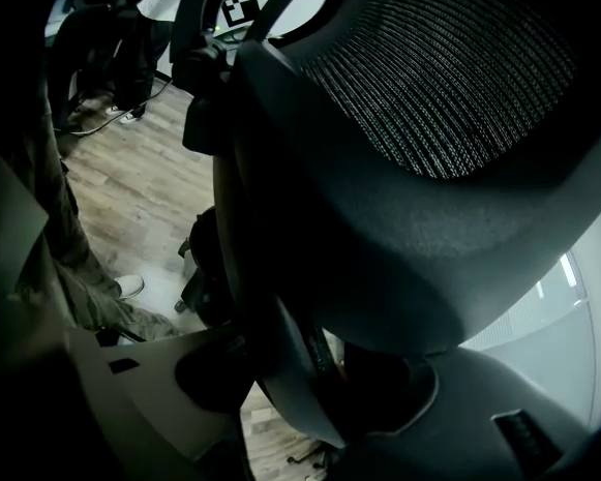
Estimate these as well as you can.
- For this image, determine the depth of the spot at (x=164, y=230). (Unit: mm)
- 805 mm.
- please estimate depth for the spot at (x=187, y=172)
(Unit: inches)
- 41 in.
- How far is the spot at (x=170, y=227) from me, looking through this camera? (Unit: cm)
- 84 cm.
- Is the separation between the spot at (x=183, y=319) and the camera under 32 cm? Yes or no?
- No.
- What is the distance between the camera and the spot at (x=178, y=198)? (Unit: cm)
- 93 cm.
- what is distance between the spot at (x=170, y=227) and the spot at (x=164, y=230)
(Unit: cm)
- 4 cm.
